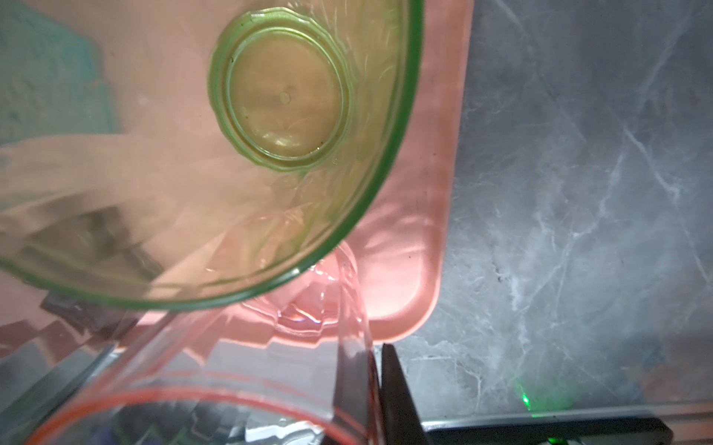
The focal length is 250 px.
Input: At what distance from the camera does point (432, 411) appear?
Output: Its depth is about 18.6 cm.
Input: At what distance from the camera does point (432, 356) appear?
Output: Its depth is about 17.2 cm.
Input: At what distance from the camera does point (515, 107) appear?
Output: Its depth is about 12.9 cm.
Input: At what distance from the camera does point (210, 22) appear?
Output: Its depth is about 10.8 cm.
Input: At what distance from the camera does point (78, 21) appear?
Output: Its depth is about 10.5 cm.
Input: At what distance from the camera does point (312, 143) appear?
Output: Its depth is about 12.3 cm.
